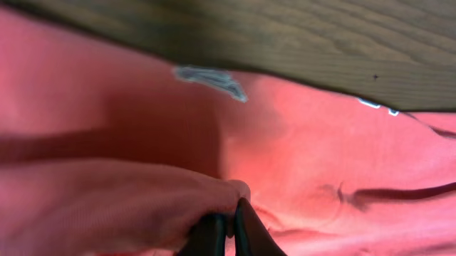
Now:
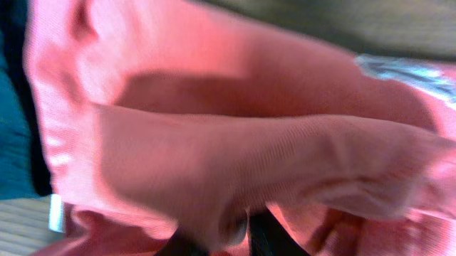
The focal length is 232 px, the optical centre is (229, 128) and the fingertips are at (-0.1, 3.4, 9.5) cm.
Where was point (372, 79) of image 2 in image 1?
[182, 82]
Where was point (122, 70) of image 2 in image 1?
out of view
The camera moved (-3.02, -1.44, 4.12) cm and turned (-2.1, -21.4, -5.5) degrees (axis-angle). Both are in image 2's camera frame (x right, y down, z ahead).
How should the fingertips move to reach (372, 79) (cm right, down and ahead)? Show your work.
Same point in image 1: (182, 82)
Lens distortion: small
Without the rotation = (182, 82) rotated by (2.1, 21.4, 5.5) degrees = (275, 73)
Disparity in x = 275 - 372 = -97 px
Pixels from centre = 275 - 229 = 46 px
Depth = (focal length × move right - pixels from centre × move ahead) / disparity = (232 × (-3.02) - 46 × 4.12) / (-97) = (-700.64 - 189.52) / (-97) = -890.16 / (-97) = 9.2 cm
Right of the camera = (x - centre x) × depth / focal length = (372 - 229) × 9.2 / 232 = 5.7 cm
Down from the camera = (y - centre y) × depth / focal length = (79 - 128) × 9.2 / 232 = -1.9 cm
Offset = (right, down, depth) - fingertips = (5.7, -1.9, 9.2) - (-0.1, 3.4, 9.5) = (5.8, -5.3, -0.3) cm
Between the fingers? no
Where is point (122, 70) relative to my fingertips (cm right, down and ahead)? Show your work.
Same point in image 1: out of view, so can't triangulate
Depth ≈ 10.7 cm
Right of the camera = (x - centre x) × depth / focal length = (122 - 229) × 10.7 / 232 = -4.9 cm
Down from the camera = (y - centre y) × depth / focal length = (70 - 128) × 10.7 / 232 = -2.7 cm
Offset = (right, down, depth) - fingertips = (-4.9, -2.7, 10.7) - (-0.1, 3.4, 9.5) = (-4.8, -6.1, 1.2) cm
Between the fingers? no
